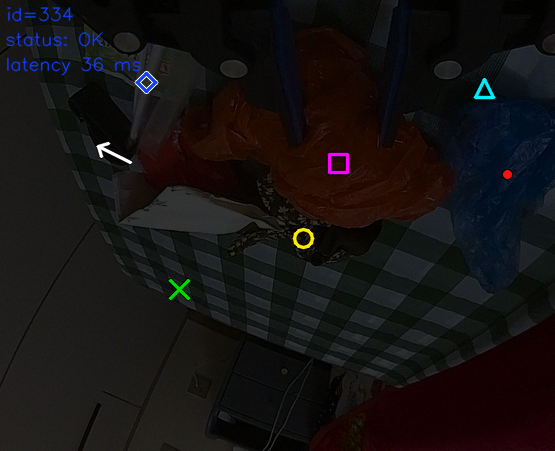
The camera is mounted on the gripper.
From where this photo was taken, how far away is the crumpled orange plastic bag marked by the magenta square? ~4.5 inches
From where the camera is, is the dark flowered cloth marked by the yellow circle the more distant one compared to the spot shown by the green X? No
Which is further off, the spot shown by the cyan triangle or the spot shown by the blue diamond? The spot shown by the blue diamond
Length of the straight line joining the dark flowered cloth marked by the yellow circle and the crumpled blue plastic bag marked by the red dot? ~5.1 inches
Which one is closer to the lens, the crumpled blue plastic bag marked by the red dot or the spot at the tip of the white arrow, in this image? The crumpled blue plastic bag marked by the red dot
